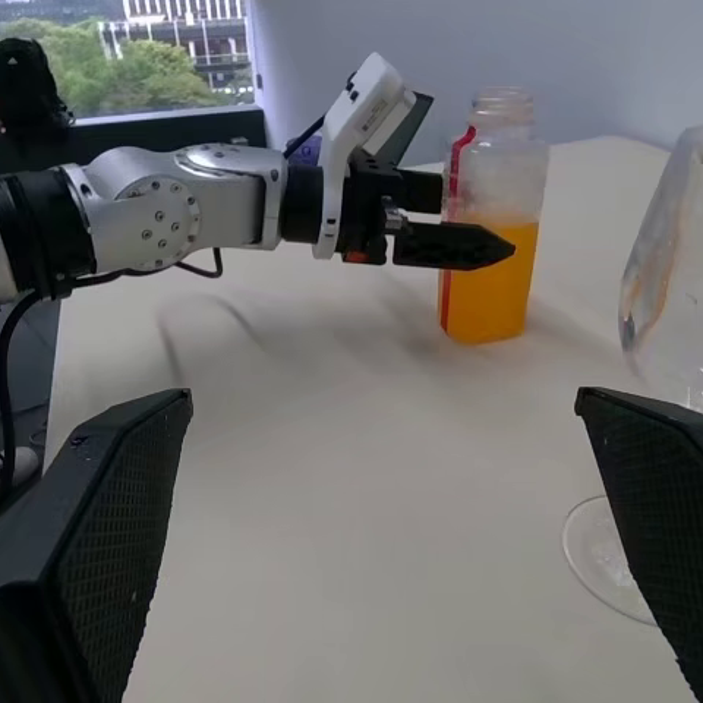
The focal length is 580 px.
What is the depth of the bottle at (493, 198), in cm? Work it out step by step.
Real size ~ 16.1 cm
Endpoints: (480, 343), (503, 88)
Size in the image = sqrt((503 - 480)**2 + (343 - 88)**2) = 256 px
Distance from the camera = focal length * real size / size in the image = 580 * 16.1 / 256 = 36.5 cm
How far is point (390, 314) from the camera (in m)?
0.441
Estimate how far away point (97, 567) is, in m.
0.065
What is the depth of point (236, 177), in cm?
33.9
